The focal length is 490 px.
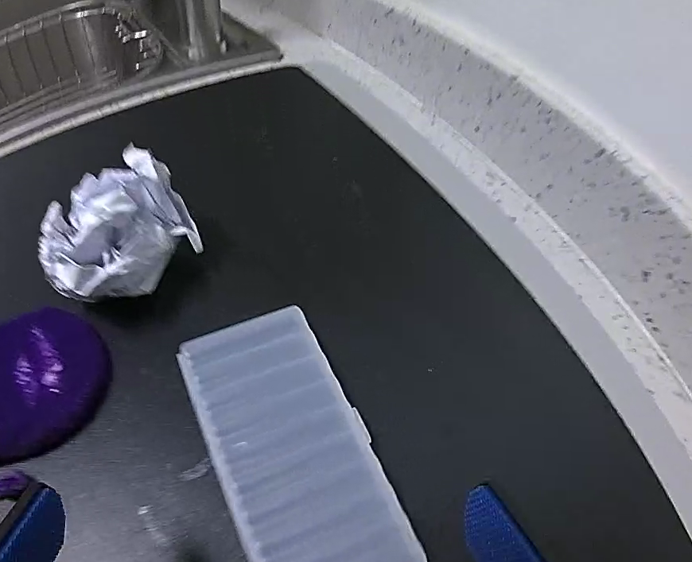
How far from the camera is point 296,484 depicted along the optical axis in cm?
14.3

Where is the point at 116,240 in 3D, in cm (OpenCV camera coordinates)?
(-8.5, -1.7, 17.0)

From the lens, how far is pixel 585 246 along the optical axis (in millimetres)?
235

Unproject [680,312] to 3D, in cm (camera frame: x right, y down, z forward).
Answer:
(15.8, 0.7, 19.0)

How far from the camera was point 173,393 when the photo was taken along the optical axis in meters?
0.169

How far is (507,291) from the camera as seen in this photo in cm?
21.7

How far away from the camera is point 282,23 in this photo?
1.355 feet

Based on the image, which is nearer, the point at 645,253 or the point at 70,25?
the point at 645,253

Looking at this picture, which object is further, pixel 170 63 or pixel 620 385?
pixel 170 63

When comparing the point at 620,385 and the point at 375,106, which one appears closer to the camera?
the point at 620,385

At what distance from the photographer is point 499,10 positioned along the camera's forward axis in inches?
9.29

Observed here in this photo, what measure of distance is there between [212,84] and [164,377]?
23.4 cm

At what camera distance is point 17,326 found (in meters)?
0.173

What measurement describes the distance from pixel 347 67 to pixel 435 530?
0.320m

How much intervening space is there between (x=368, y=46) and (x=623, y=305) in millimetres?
249

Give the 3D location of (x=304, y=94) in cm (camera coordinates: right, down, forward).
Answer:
(-2.4, -12.8, 31.6)

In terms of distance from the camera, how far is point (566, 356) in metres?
0.198

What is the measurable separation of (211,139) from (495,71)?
16.8cm

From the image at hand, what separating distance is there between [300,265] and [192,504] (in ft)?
0.365

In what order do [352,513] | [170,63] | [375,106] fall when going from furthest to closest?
[170,63] → [375,106] → [352,513]

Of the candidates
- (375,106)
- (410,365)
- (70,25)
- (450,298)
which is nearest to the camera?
(410,365)

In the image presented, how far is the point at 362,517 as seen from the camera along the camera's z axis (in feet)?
0.448

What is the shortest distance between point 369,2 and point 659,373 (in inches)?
11.65
